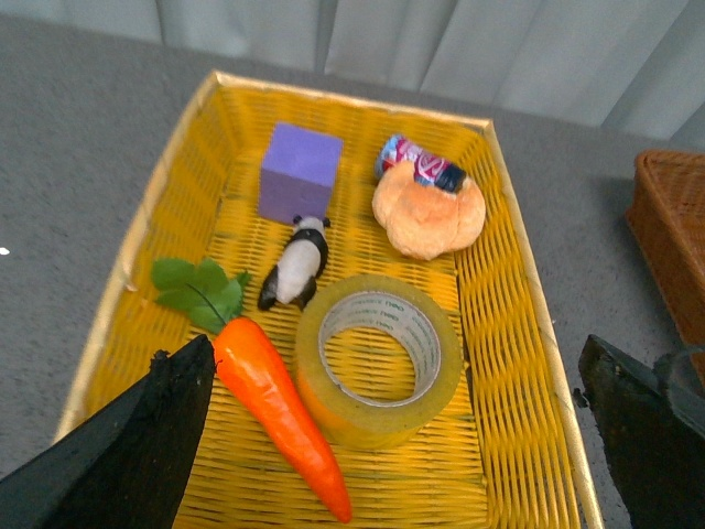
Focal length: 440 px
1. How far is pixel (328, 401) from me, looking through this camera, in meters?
approx. 0.260 meters
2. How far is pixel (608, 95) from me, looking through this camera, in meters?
approx. 0.574 meters
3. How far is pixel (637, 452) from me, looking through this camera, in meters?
approx. 0.082 meters
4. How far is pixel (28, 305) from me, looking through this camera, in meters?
approx. 0.317 meters
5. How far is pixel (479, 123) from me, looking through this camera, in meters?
approx. 0.442 meters
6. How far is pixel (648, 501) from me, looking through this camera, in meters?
approx. 0.080 meters
